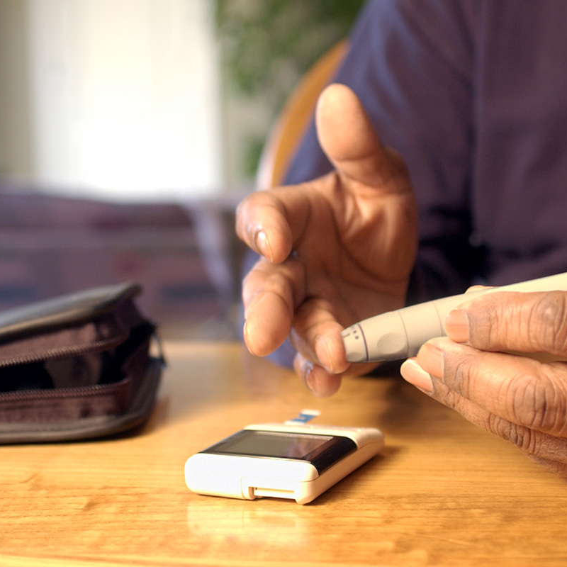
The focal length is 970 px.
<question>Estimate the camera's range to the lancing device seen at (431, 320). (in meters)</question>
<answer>approx. 0.367 m</answer>
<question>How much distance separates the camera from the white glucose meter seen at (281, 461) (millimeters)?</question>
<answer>approx. 323 mm</answer>
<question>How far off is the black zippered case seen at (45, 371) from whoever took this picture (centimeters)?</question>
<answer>approx. 40.2 cm</answer>
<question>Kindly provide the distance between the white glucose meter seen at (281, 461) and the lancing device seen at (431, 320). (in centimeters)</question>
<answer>approx. 8.3 cm</answer>
